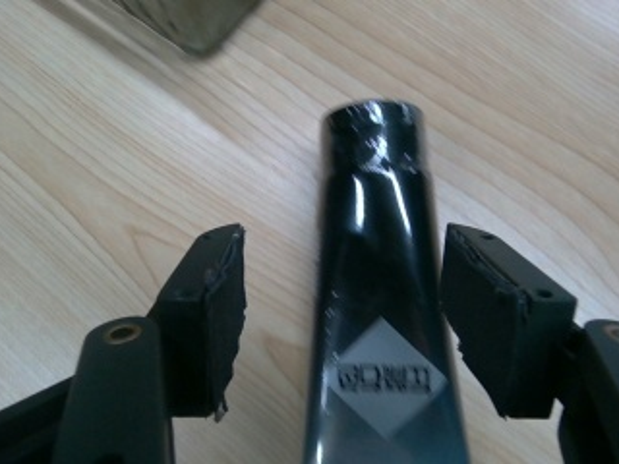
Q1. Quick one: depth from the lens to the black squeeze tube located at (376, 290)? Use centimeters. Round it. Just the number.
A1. 14

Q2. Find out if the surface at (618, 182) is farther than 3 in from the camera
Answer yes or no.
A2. yes

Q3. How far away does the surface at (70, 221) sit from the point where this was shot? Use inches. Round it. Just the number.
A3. 7

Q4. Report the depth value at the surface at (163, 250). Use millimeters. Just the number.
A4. 171

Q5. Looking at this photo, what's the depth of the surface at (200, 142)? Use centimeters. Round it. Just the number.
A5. 18

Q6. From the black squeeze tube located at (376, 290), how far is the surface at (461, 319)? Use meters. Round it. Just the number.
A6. 0.05

